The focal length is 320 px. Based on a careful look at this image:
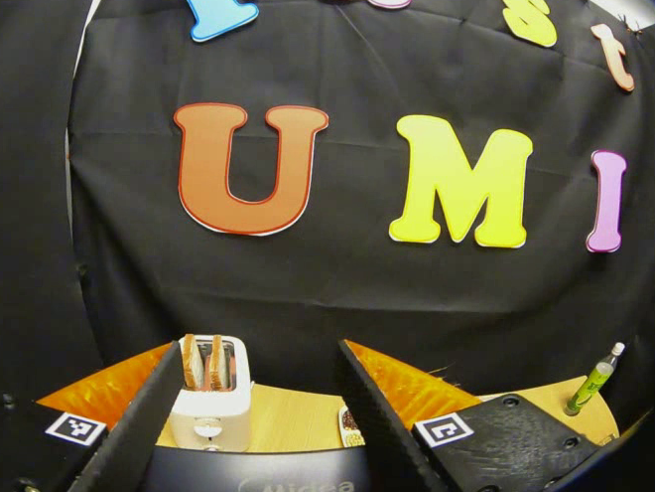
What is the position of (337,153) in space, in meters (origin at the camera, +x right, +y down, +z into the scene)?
(0.023, -0.192, 0.562)

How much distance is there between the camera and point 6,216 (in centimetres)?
37.4

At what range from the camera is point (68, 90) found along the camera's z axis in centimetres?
43.0

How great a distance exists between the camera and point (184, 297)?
60.3 centimetres

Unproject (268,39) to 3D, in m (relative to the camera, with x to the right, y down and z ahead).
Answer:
(-0.100, -0.471, 0.504)

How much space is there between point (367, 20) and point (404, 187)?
0.406 metres

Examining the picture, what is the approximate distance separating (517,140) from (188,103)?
27.37 inches

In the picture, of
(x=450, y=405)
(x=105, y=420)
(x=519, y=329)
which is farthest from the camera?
(x=519, y=329)

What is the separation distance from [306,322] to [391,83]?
22.26 inches

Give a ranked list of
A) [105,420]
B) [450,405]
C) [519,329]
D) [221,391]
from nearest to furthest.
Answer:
[105,420] → [450,405] → [221,391] → [519,329]

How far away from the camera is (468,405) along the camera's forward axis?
0.305 feet

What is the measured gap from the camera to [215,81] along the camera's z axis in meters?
0.520

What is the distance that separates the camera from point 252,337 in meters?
0.634

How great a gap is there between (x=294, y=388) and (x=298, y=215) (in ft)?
1.503

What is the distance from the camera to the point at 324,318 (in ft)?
2.068

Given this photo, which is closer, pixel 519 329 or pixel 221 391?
pixel 221 391

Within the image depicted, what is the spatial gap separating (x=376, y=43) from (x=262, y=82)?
0.255m

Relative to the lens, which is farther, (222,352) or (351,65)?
(351,65)

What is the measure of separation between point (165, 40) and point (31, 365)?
921 mm

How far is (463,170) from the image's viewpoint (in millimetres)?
576

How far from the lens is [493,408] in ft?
0.261

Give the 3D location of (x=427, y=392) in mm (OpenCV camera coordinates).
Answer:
(40, 63, 106)

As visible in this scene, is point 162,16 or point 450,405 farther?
point 162,16
